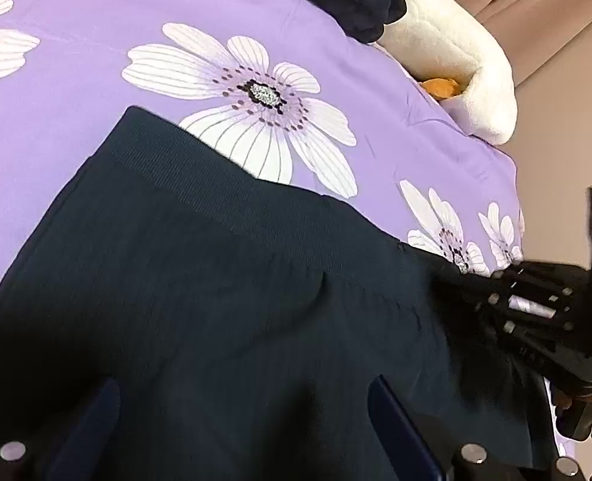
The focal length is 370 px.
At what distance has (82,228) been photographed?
0.423ft

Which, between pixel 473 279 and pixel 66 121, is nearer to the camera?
pixel 66 121

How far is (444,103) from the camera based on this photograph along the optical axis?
649 millimetres

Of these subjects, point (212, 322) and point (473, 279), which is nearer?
point (212, 322)

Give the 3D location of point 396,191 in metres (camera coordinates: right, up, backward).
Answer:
(0.112, 0.056, -0.396)

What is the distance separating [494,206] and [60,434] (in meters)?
0.83

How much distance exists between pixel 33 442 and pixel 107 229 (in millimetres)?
94

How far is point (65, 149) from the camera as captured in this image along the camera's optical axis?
156mm

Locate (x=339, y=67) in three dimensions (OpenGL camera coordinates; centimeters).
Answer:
(7.0, 24.9, -48.3)

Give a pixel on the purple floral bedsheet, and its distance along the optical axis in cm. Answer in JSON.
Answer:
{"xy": [33, 152], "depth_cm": 14.2}

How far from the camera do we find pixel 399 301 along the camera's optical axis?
0.787 ft

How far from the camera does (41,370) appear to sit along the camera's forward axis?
91 mm

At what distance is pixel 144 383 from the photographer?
0.11 meters

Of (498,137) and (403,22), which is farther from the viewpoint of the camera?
(498,137)

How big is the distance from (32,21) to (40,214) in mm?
188

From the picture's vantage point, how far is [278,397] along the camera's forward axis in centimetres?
14.6

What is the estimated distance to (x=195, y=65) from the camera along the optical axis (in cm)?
27.7

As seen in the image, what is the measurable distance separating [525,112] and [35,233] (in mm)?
1674
